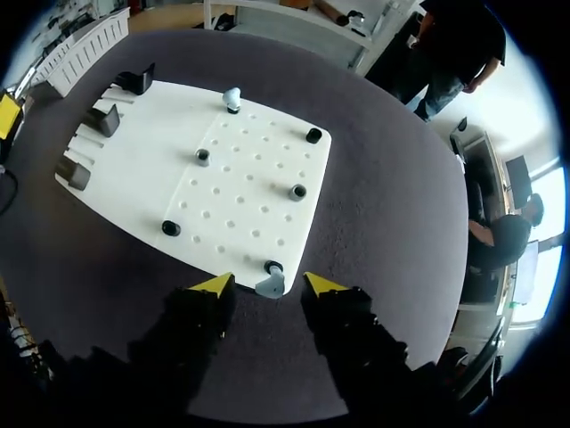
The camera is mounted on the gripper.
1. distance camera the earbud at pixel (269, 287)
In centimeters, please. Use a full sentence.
The distance between the lens and the earbud at pixel (269, 287) is 10.4 centimeters.
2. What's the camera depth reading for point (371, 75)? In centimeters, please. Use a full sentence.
The distance between the lens and point (371, 75) is 106.1 centimeters.
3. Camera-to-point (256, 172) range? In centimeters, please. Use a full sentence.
The distance from the camera to point (256, 172) is 15.2 centimeters.
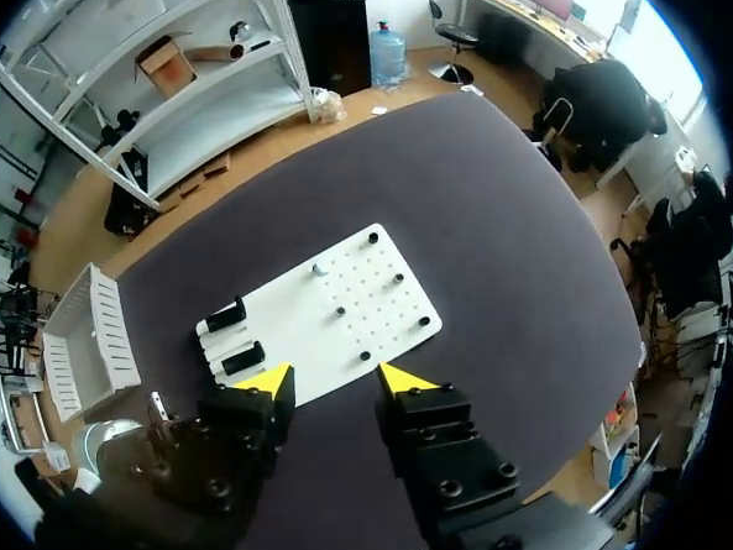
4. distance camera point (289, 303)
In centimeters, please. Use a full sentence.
The distance between the lens and point (289, 303) is 31.7 centimeters.
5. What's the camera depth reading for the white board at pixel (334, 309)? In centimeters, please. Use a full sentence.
The distance between the lens and the white board at pixel (334, 309) is 31.4 centimeters.
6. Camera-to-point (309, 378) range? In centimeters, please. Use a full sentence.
The distance from the camera to point (309, 378) is 29.3 centimeters.
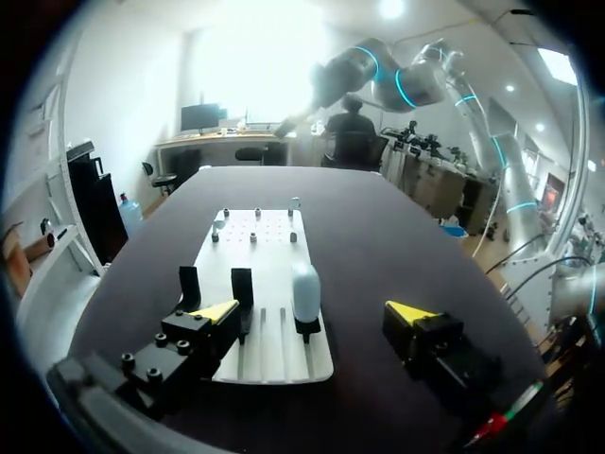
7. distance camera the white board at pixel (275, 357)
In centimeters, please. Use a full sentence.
The distance between the lens and the white board at pixel (275, 357) is 14.5 centimeters.
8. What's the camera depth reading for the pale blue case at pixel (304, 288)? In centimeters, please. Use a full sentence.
The distance between the lens and the pale blue case at pixel (304, 288) is 15.2 centimeters.
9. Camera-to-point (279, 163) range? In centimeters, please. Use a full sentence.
The distance from the camera to point (279, 163) is 204.6 centimeters.
